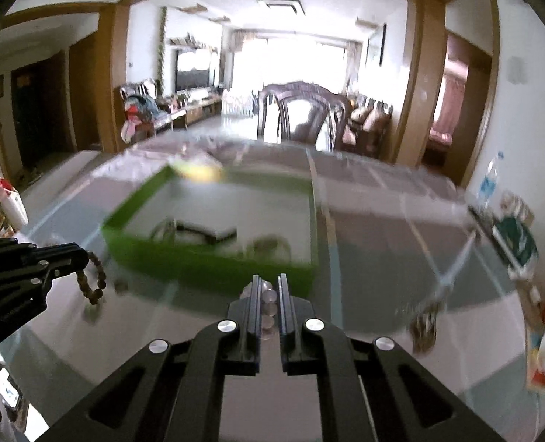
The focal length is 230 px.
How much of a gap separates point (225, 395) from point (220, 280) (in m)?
0.131

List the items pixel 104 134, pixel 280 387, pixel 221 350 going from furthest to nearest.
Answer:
pixel 104 134 > pixel 280 387 > pixel 221 350

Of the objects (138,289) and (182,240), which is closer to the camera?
(138,289)

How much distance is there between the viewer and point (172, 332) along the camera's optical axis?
21.6 cm

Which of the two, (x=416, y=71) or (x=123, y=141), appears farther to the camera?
(x=123, y=141)

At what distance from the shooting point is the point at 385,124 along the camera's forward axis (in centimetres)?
220.7

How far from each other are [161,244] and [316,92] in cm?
100.2

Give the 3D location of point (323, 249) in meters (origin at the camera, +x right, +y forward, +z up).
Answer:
(0.082, 0.355, -0.045)

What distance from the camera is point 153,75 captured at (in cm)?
285.2

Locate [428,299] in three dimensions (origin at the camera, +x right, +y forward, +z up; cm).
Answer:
(24.5, 27.8, -12.1)

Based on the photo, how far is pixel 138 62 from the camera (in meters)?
2.373

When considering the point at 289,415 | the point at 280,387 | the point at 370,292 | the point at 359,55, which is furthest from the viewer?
the point at 359,55

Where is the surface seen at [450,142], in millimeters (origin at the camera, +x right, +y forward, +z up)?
(3768, 3507, 1672)

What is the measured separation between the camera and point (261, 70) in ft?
15.973

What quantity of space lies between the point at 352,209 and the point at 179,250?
35.6cm

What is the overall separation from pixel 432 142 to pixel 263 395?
4511mm

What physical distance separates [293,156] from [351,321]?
20.94 inches

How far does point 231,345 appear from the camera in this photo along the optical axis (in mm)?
69

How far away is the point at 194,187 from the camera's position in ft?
1.341

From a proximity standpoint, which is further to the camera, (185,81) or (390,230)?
(185,81)

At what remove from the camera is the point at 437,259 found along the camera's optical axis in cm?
35.3

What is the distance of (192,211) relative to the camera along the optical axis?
1.269ft

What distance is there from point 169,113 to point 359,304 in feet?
11.813
